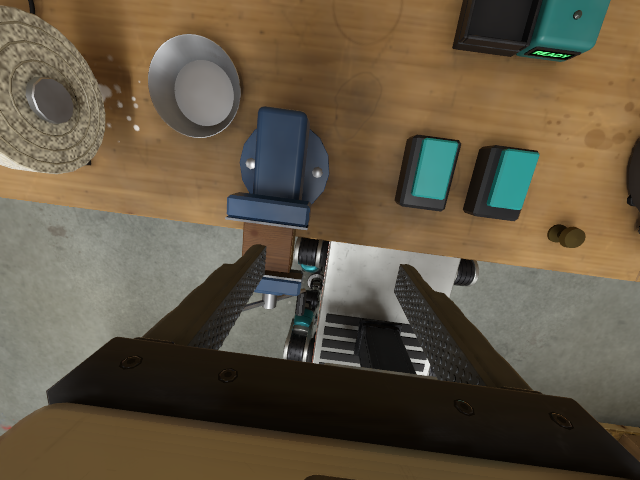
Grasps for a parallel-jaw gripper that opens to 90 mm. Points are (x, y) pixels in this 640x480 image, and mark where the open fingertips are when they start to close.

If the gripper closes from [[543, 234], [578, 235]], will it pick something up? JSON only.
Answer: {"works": true}

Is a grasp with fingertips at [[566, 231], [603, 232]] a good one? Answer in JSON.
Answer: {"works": false, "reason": "finger_hits_object"}

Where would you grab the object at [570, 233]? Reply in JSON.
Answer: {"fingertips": [[552, 249], [569, 219]]}

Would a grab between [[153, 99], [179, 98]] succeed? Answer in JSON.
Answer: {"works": true}

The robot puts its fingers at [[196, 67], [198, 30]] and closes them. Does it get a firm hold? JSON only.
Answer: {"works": true}

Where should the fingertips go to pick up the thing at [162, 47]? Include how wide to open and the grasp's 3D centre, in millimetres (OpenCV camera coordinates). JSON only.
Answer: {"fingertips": [[212, 67], [222, 40]], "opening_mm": 41, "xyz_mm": [-158, -285, 415]}

